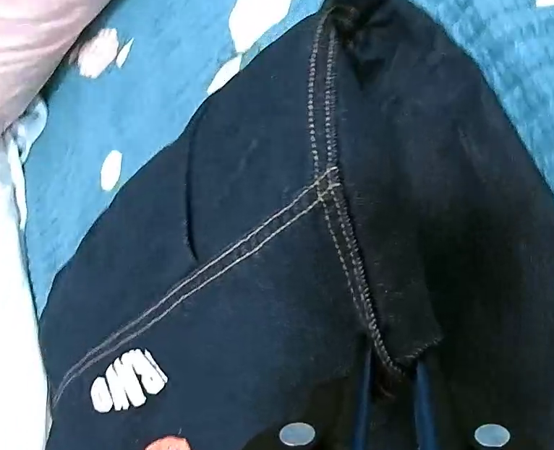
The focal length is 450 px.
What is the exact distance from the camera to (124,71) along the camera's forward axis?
17.23 inches

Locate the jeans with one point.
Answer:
(272, 261)

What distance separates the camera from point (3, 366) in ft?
1.88

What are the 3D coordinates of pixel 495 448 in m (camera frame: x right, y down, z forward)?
(0.039, 0.042, 0.067)

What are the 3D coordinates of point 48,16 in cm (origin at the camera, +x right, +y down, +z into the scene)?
(-28.8, -24.6, 44.7)

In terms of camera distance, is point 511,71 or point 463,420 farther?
point 511,71

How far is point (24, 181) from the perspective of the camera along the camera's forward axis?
2.079 feet

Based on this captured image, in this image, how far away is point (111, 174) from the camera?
43.2 cm

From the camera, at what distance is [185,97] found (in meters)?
0.36

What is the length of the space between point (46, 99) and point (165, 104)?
1.144 ft

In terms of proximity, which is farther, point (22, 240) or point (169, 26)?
point (22, 240)

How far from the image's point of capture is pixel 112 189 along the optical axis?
0.43 metres

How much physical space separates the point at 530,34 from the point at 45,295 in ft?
2.02

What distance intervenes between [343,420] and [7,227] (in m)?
0.69

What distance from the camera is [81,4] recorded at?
0.45 meters

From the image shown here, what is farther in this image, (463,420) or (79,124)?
(79,124)

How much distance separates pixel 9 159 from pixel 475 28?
705 millimetres

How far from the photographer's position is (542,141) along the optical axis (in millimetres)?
184
